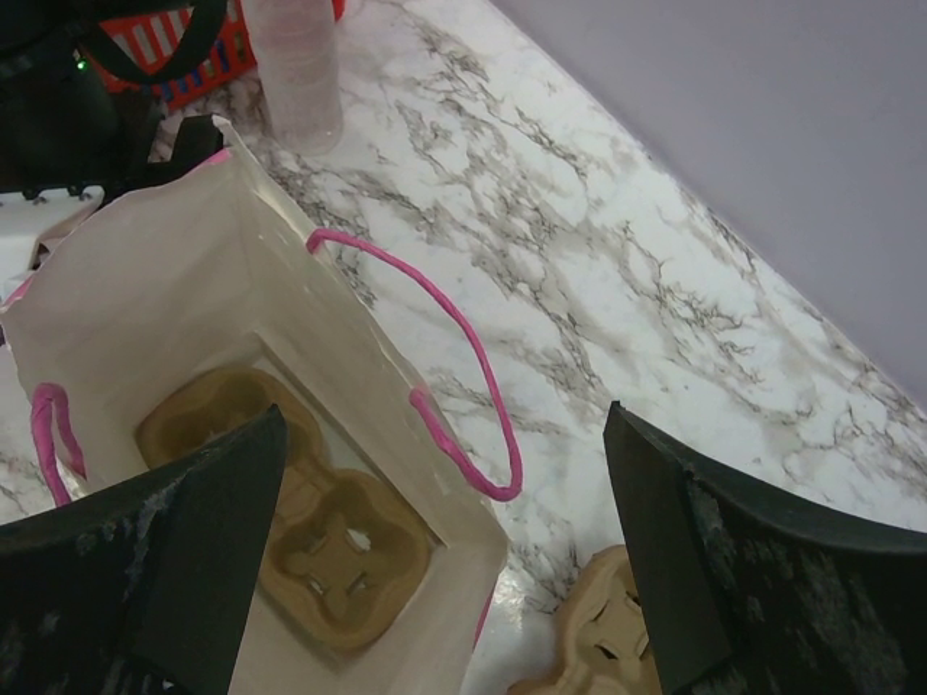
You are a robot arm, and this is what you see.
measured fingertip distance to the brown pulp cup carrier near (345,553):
31.4 centimeters.
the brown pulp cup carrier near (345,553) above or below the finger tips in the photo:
Below.
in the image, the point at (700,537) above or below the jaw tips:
Below.
